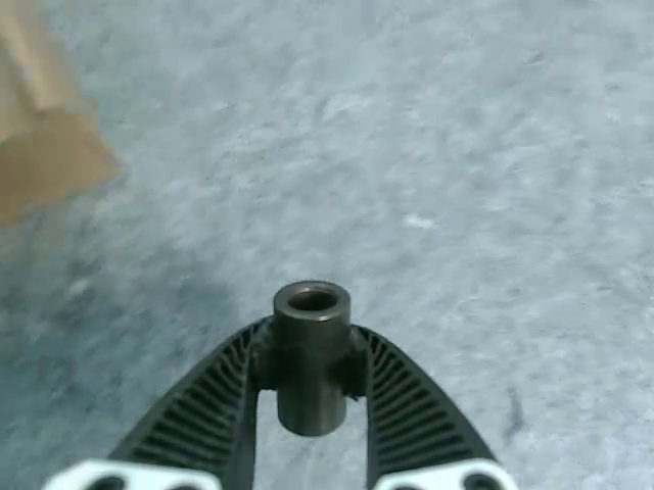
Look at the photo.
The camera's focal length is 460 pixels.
[request] Depth reading at the box @ 42,152? Use a full sentence.
[reply] The z-distance from the camera to the box @ 42,152 is 16.2 centimetres.
[request] hey which is further back, the dark sleeve @ 310,357 or the spot at pixel 311,138
Use a full sentence.
[reply] Comparing the dark sleeve @ 310,357 with the spot at pixel 311,138, the object at greater depth is the spot at pixel 311,138.
[request] The spot at pixel 132,148: more than 40 centimetres from the lens or not? (yes/no)
[reply] no
[request] Can you tell how far the spot at pixel 80,34 is from the camera? Use a full sentence.
[reply] From the lens, the spot at pixel 80,34 is about 21.1 centimetres away.
[request] Which is farther away in this picture, the spot at pixel 570,74 or the spot at pixel 9,114? Use a full sentence.
[reply] For the spot at pixel 570,74 versus the spot at pixel 9,114, the deeper object is the spot at pixel 570,74.
[request] What distance separates the spot at pixel 631,43 from the camera? Use a full sentence.
[reply] The camera sees the spot at pixel 631,43 at a depth of 22.7 centimetres.
[request] What is the distance between the box @ 42,152 and the dark sleeve @ 310,357, measured point to point? Use a full sentence.
[reply] The distance from the box @ 42,152 to the dark sleeve @ 310,357 is 12.6 centimetres.
[request] Along the viewing direction, how far away is the spot at pixel 413,283? Tell me briefly.
[reply] The spot at pixel 413,283 sits 19.2 centimetres from the camera.
